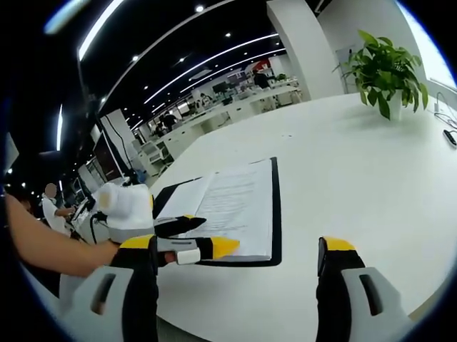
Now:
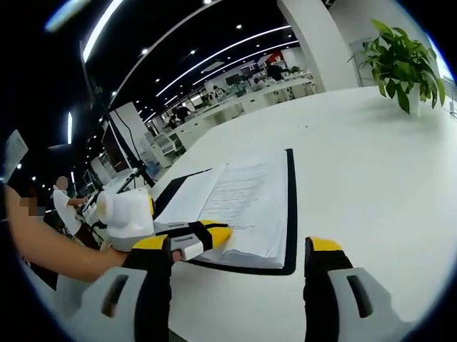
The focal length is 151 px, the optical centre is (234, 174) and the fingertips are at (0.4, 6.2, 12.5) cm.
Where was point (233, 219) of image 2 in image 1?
[224, 221]
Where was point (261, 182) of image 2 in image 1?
[249, 188]
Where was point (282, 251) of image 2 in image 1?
[269, 246]
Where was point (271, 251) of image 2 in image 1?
[260, 246]
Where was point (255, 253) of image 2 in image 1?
[246, 248]
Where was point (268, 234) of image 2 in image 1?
[256, 232]
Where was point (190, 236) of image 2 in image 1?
[188, 242]
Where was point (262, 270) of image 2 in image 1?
[252, 263]
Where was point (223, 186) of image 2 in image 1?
[213, 192]
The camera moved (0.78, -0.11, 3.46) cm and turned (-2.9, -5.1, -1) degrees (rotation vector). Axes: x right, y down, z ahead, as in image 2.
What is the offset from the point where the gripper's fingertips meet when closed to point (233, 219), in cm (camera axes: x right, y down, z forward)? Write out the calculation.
Match in image 1: (224, 221)
Lens distortion: small
With the camera's turn undone = (224, 221) rotated by (2.9, 5.1, 1) degrees = (237, 213)
Shift in y = 213 − 219 = -6 px, too small to triangulate
Depth by eye ≈ 26.3 cm
Right of the camera ≈ -0.1 cm
Down from the camera ≈ 8.1 cm
Offset = (right, down, depth) − fingertips = (-0.1, 8.1, 26.3) − (0.4, 6.2, 12.5) = (-0.5, 1.9, 13.8) cm
Would closing now pinch that exact spot? no
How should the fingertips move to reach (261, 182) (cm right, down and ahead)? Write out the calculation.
Match in image 1: (249, 188)
Lens distortion: small
With the camera's turn undone = (249, 188) rotated by (2.9, 5.1, 1) degrees = (262, 181)
Shift in x = 262 − 261 = 1 px, too small to triangulate
Depth by eye ≈ 31.8 cm
Right of the camera = (x − centre x) × depth ÷ focal length = (261 − 234) × 31.8 ÷ 151 = 5.7 cm
Down from the camera = (y − centre y) × depth ÷ focal length = (182 − 174) × 31.8 ÷ 151 = 1.7 cm
Offset = (right, down, depth) − fingertips = (5.7, 1.7, 31.8) − (0.4, 6.2, 12.5) = (5.3, -4.5, 19.3) cm
Would closing now pinch that exact spot? no
